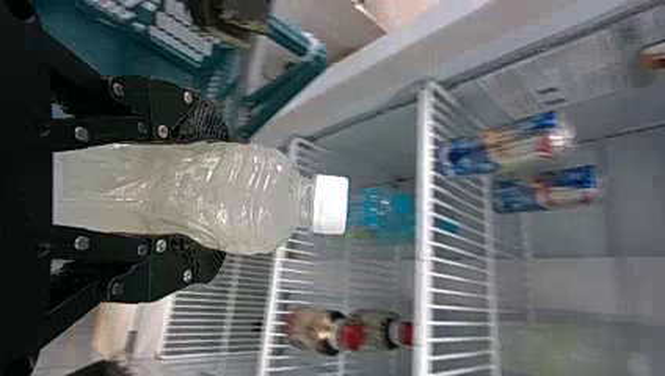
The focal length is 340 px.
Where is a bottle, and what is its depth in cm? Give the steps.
Position in the image: (220, 191)
Edge pixels: (201, 143), (201, 243)
Apparent span = 243 - 143 = 100 px
Real span ≈ 4.4 cm
Distance from the camera = focal length · real span / apparent span = 340 · 4.4 / 100 = 15.0 cm
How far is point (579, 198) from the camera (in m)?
0.431
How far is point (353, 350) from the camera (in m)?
0.481
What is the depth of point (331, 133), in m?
0.626
